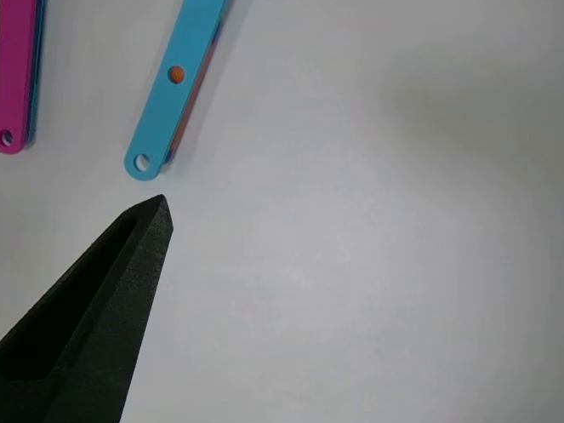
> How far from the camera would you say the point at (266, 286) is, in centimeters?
approx. 31.5 cm
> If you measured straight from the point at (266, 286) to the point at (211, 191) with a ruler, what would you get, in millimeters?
approx. 62 mm
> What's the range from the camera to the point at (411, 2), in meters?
approx. 0.276 m
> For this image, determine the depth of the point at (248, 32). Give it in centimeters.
approx. 29.8 cm
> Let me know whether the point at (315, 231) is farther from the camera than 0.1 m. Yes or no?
yes
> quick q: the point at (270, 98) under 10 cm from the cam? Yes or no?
no
